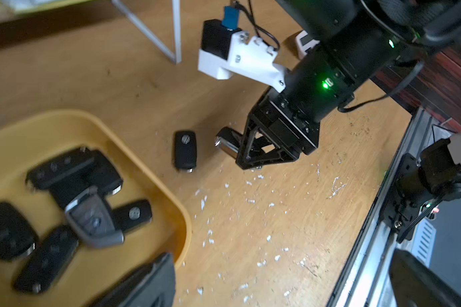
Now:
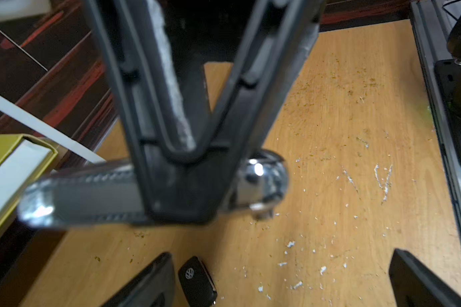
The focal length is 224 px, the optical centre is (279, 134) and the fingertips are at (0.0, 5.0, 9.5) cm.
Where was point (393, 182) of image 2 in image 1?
[340, 193]
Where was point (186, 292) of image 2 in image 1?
[175, 148]
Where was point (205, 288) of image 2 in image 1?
[189, 157]
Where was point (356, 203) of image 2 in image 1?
[313, 186]
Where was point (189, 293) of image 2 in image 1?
[176, 151]
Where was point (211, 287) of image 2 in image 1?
[194, 160]
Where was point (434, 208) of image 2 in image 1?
[352, 222]
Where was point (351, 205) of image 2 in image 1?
[309, 185]
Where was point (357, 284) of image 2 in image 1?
[286, 226]
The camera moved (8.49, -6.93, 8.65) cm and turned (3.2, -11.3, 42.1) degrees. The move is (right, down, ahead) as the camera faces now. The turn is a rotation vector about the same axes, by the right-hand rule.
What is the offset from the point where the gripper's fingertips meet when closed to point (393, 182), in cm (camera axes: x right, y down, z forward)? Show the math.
In image 1: (340, 193)
Lens distortion: small
Without the rotation = (340, 193) rotated by (-3.2, 11.3, -42.1) degrees = (420, 133)
Shift in y = 133 - 182 = -49 px
Pixels from centre = 133 - 134 = -1 px
Depth = (focal length * move down - pixels from centre * move ahead) / shift = (224 * (-6.93) - (-1) * 8.65) / (-49) = (-1552.32 - (-8.65)) / (-49) = -1543.67 / (-49) = 31.5 cm
Right of the camera ≈ 16.0 cm
Down from the camera ≈ 6.2 cm
Offset = (right, down, depth) - fingertips = (16.0, 6.2, 31.5) - (0.0, 5.0, 9.5) = (16.0, 1.2, 22.0) cm
Between the fingers? no
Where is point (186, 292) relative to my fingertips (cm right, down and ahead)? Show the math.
In image 1: (175, 148)
Lens distortion: small, but non-square pixels can throw off triangulation
Depth ≈ 28.1 cm
Right of the camera ≈ -11.8 cm
Down from the camera ≈ 18.6 cm
Offset = (right, down, depth) - fingertips = (-11.8, 18.6, 28.1) - (0.0, 5.0, 9.5) = (-11.8, 13.6, 18.6) cm
Between the fingers? no
